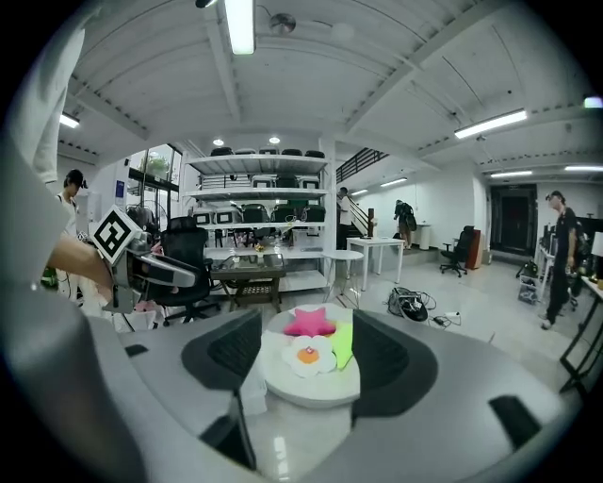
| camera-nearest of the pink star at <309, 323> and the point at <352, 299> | The pink star at <309, 323>. |
